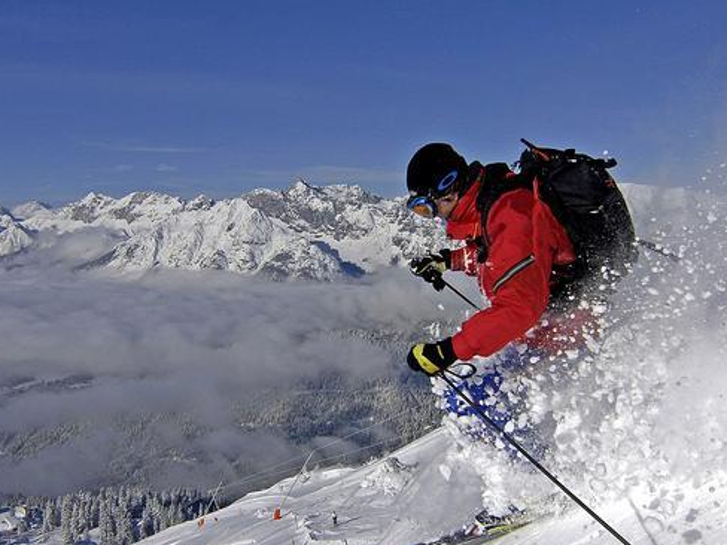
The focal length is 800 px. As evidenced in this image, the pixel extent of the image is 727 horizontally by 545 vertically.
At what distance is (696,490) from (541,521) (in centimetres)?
275

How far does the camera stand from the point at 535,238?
7158mm

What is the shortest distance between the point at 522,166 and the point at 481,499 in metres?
5.24

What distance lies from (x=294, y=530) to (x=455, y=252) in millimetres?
52976

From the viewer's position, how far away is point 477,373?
946 cm

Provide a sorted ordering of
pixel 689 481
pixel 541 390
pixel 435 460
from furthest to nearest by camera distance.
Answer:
1. pixel 435 460
2. pixel 541 390
3. pixel 689 481

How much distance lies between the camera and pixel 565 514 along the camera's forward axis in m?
7.60

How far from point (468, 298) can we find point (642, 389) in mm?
4220

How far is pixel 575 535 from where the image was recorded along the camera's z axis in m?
6.83

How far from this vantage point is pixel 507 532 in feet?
28.7

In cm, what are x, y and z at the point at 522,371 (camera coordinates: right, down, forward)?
(179, 113, 901)

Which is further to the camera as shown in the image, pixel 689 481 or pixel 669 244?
pixel 669 244

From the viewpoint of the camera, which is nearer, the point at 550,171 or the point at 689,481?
the point at 689,481

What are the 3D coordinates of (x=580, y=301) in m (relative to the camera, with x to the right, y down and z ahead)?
(2.16, 0.30, 7.95)

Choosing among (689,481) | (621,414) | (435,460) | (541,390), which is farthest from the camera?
(435,460)

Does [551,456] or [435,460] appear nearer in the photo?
[551,456]

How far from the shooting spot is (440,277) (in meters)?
10.3

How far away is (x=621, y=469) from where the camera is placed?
6.58 meters

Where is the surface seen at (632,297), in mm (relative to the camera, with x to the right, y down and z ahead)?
(2543, 241, 7554)

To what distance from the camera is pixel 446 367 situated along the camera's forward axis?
728 cm

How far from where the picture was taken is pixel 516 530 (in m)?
8.55

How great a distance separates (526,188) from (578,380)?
6.62ft

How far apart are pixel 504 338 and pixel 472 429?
2863 millimetres
